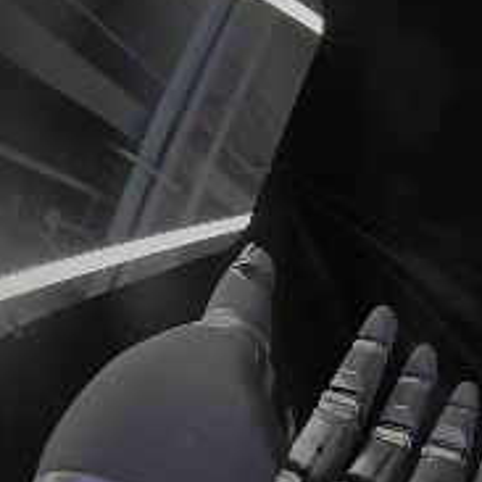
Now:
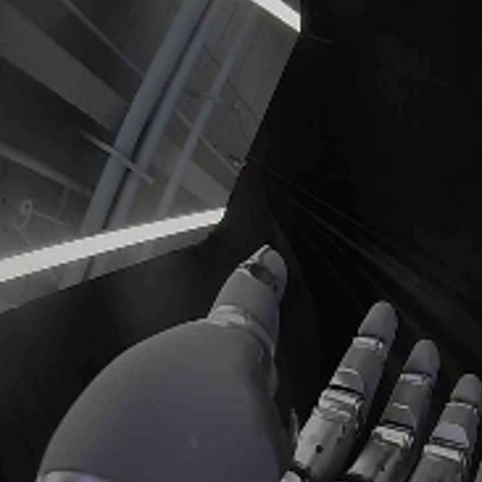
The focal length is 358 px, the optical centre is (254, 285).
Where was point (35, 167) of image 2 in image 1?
[60, 177]
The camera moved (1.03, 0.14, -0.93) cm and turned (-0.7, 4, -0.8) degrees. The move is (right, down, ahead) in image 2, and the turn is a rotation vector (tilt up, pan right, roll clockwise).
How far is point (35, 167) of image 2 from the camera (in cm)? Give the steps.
In image 1: (60, 177)
Lens distortion: too large to triangulate
Depth by eye: about 237.9 cm
